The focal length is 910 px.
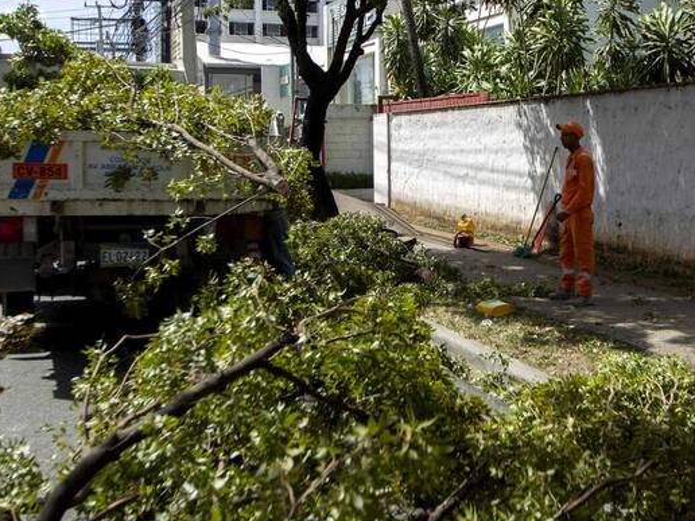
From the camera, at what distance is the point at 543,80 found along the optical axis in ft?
48.9

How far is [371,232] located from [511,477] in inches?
265

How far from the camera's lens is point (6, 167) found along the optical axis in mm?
6551

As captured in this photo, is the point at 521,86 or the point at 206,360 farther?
the point at 521,86

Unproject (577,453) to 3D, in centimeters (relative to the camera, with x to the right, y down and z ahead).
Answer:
(76, 63, 298)

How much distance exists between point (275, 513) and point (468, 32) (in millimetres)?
23340

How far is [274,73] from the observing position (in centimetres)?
3936

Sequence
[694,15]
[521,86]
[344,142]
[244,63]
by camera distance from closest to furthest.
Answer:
[694,15]
[521,86]
[344,142]
[244,63]

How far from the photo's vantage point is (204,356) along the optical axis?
3.00 meters

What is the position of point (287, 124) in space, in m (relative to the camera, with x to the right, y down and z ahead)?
(-1.41, -3.26, 21.67)

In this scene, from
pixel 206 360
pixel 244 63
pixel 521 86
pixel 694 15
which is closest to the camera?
pixel 206 360

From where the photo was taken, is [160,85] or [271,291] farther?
[160,85]

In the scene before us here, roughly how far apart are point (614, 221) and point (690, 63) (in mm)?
2484

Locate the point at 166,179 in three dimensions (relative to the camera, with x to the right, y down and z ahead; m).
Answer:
(-1.33, -0.61, 6.82)

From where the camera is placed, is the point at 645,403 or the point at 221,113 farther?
the point at 221,113

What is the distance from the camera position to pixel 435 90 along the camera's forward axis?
23.7m

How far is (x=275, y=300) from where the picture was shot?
344cm

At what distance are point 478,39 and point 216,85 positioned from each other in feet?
58.7

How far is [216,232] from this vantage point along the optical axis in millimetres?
6923

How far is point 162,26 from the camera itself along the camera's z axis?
28813mm

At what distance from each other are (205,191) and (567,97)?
23.4 feet

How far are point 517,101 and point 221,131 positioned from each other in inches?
340

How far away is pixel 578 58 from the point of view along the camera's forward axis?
47.6 ft
